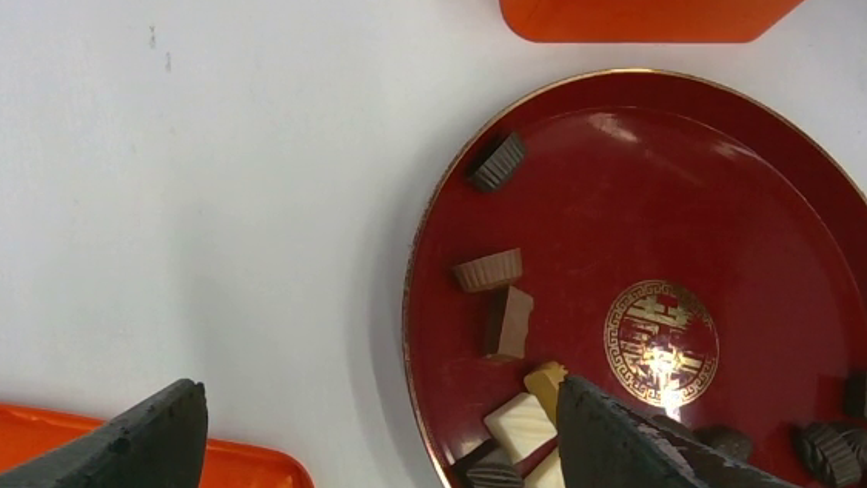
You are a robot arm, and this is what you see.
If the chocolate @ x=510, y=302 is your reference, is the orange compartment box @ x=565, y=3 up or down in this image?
Up.

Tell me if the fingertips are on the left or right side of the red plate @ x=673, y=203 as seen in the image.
Left.

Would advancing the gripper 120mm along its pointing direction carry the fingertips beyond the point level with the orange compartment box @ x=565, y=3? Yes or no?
No.

